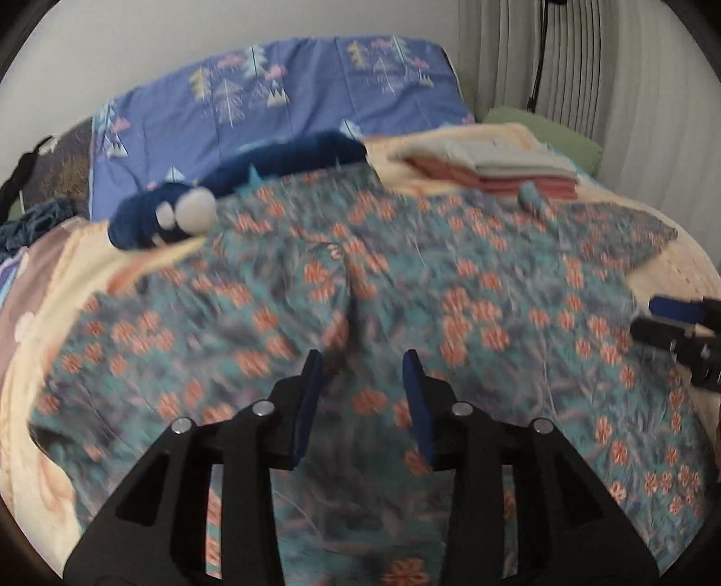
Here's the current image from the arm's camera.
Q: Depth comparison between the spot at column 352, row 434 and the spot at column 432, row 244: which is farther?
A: the spot at column 432, row 244
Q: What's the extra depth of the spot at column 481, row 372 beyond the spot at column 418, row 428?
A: 6.2 centimeters
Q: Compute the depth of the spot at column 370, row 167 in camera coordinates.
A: 30.3 centimeters
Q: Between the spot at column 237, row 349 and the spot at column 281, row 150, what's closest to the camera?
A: the spot at column 237, row 349
